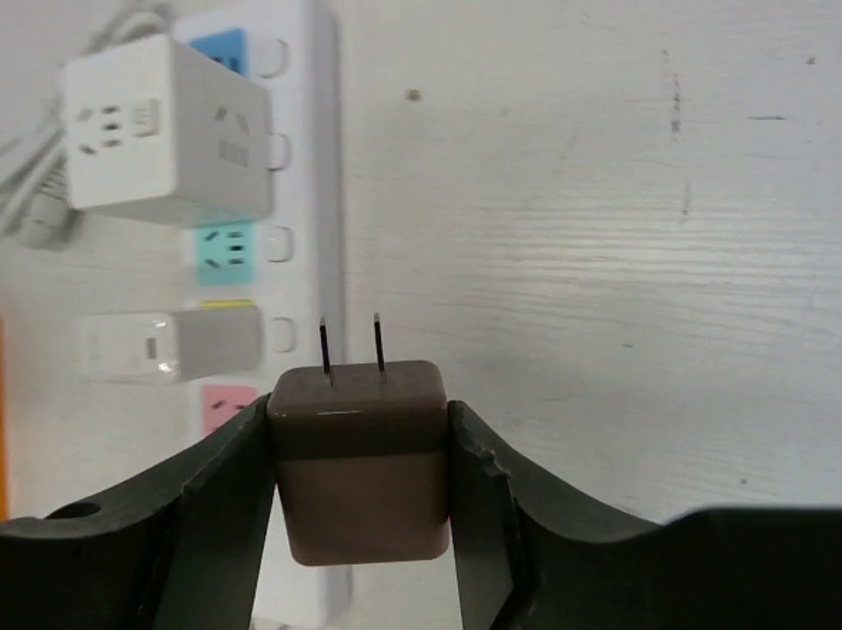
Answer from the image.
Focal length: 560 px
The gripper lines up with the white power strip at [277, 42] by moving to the left.
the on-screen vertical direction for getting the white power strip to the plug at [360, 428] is down
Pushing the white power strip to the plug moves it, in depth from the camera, closer
